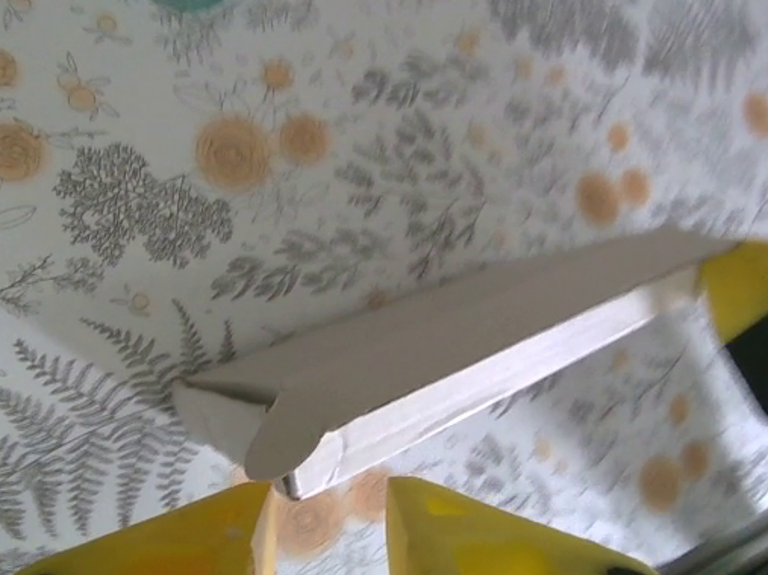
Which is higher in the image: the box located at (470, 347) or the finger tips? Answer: the box located at (470, 347)
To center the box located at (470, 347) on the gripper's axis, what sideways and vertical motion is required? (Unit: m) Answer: right: 0.045 meters, then down: 0.026 meters
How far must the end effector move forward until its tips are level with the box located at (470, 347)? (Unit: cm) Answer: approx. 9.4 centimeters
